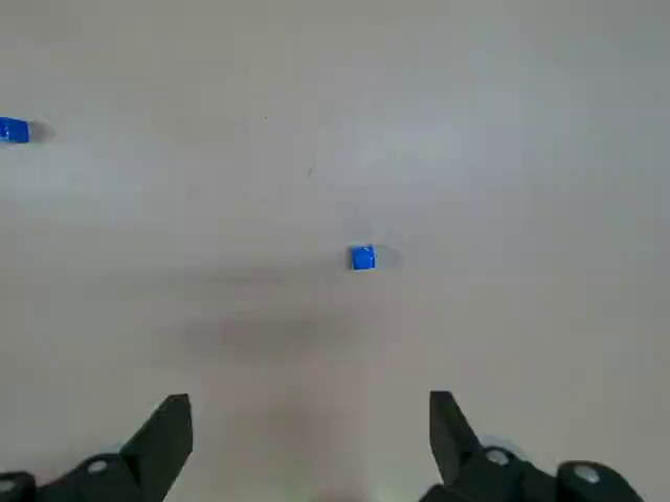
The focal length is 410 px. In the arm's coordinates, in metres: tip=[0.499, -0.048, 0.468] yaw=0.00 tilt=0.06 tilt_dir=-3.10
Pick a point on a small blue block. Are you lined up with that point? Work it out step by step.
Small blue block: at (361, 253)
Going straight down, the gripper lands at: (350, 252)
Error right in the image ≈ 0.017 m
Error up in the image ≈ 0.003 m
Image right, in the arm's axes = (cos(yaw), sin(yaw)) = (cos(0.00), sin(0.00)) = (1.000, 0.000)
Image up, in the arm's axes = (-sin(yaw), cos(yaw)) = (0.000, 1.000)
Move = error right · image right + error up · image up = 0.017 · (1.000, 0.000) + 0.003 · (0.000, 1.000) = (0.017, 0.003) m
Target = tip + move = (0.499, -0.048) + (0.017, 0.003) = (0.516, -0.045) m
Distance to move = √(0.017² + 0.003²) = 0.017 m
Lined up (within 0.02 m)? 0.017 < 0.02, so yes
